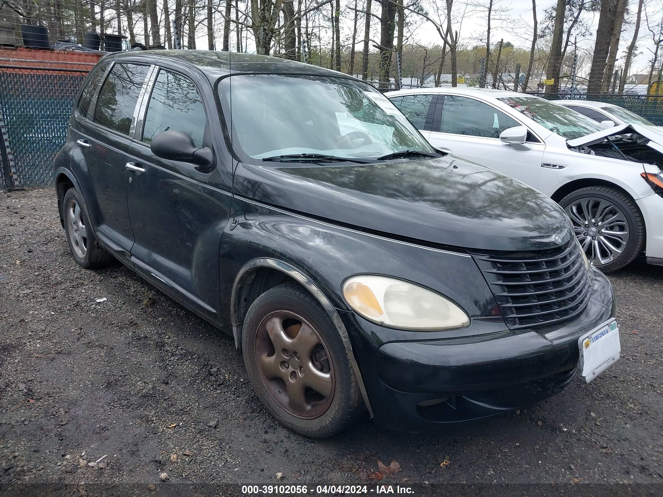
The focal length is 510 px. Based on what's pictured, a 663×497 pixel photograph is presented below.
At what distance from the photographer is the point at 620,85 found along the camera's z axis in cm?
1825

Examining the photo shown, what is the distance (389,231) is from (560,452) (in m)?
1.39

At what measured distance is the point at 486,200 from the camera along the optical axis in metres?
2.56

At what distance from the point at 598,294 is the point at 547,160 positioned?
3103 millimetres

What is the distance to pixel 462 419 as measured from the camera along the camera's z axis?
7.15 ft

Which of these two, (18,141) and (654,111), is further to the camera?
(654,111)

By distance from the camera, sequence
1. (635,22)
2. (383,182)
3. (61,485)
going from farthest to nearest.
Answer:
(635,22), (383,182), (61,485)

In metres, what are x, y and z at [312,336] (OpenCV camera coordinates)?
(-0.09, 0.40, 2.30)

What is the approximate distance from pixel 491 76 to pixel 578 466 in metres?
20.4

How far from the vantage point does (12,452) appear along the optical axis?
2342 mm

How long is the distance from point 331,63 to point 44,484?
18343mm

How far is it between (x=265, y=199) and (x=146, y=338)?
5.14 ft

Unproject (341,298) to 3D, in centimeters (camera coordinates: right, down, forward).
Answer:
(4, 21, 213)

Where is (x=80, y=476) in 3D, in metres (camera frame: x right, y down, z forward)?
(-1.10, 1.00, 2.22)

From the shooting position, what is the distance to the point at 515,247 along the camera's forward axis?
224 cm

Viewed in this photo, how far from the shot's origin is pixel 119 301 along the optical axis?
407cm

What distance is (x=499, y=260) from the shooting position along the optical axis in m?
2.21

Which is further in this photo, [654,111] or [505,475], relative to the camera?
[654,111]

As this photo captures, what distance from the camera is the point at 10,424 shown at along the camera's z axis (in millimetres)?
2541

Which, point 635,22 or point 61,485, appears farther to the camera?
point 635,22

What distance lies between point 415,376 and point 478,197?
1.04 metres

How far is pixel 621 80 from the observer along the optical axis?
18.6 meters

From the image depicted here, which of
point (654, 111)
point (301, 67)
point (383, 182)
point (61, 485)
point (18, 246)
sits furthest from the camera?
point (654, 111)
